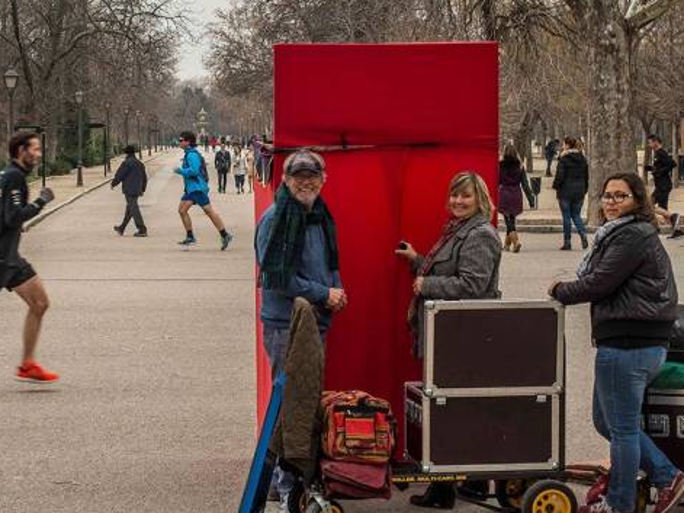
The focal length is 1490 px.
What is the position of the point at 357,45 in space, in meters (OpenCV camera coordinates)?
(0.08, -1.01, 7.15)

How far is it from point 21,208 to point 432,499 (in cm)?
433

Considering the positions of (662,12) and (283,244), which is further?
(662,12)

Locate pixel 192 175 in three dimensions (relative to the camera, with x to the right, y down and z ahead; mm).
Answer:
(-2409, -1310, 23856)

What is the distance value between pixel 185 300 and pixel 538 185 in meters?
25.8

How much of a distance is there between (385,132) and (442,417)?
5.05 feet

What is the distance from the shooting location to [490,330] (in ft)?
21.5

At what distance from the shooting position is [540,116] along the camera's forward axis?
70.9 m

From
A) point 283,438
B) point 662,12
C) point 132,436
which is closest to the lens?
point 283,438

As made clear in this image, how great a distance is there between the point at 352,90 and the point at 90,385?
429cm

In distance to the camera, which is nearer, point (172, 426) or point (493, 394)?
point (493, 394)

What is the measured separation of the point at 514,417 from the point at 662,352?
71cm

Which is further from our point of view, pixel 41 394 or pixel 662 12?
pixel 662 12

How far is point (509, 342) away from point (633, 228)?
29.0 inches

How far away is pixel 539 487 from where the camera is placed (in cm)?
667

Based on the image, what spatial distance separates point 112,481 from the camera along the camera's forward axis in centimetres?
779

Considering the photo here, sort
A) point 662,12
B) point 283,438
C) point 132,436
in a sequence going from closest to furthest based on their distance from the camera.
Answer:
point 283,438 < point 132,436 < point 662,12

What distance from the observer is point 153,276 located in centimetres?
1891

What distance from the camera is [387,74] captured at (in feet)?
23.9

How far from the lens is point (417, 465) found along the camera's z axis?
682 cm

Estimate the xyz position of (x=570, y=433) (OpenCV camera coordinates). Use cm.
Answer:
(136, 106, 897)

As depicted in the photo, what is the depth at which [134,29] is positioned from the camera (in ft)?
201

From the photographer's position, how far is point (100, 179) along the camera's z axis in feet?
212
